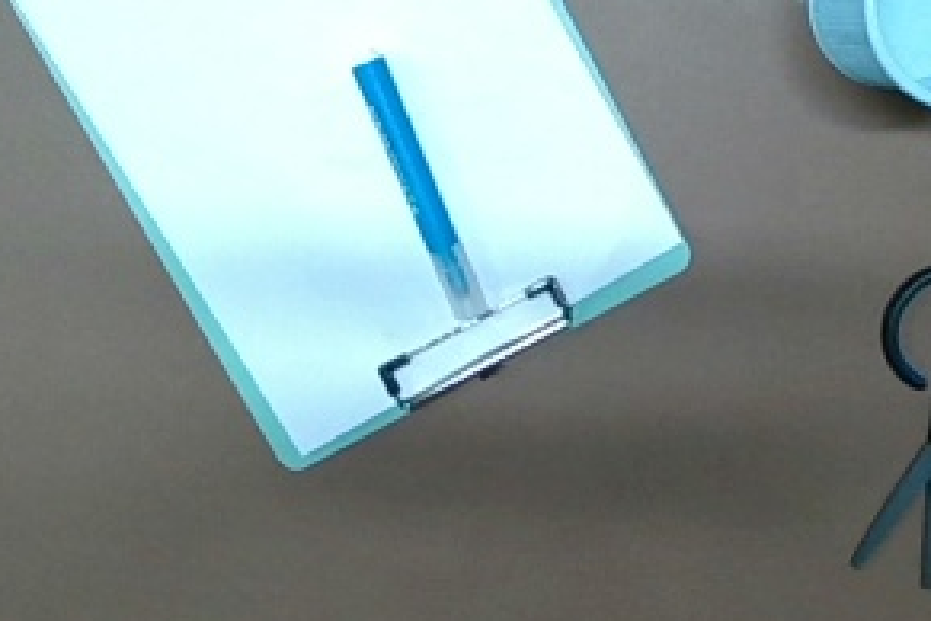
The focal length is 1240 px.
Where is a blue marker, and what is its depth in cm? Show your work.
Pixel: (395, 129)
Endpoints: (367, 61), (473, 318)
Size in pixels = √((473 - 367)² + (318 - 61)²) = 278 px
Real size ≈ 12.9 cm
Distance from the camera = focal length · real size / size in pixels = 1240 · 12.9 / 278 = 57.5 cm
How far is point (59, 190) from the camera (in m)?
0.58
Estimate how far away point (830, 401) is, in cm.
60.4
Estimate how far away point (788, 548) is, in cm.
61.6
